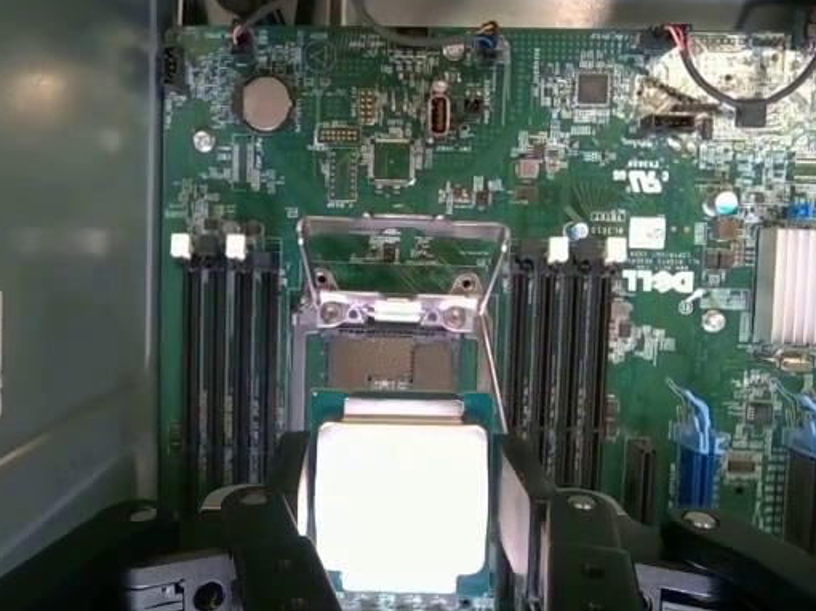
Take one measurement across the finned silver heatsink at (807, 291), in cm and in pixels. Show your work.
Physical span ≈ 4.1 cm
Endpoints: (807, 229), (807, 344)
Apparent span = 344 − 229 = 115 px
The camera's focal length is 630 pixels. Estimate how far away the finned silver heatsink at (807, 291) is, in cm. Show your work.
Distance = focal length × physical span / apparent span = 630 × 4.1 / 115 = 22.5 cm
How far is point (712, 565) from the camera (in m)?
0.092
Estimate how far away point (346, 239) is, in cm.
24.0
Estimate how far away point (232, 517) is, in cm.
10.0
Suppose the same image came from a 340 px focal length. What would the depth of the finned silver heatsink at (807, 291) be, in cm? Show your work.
Distance = focal length × physical span / apparent span = 340 × 4.1 / 115 = 12.1 cm
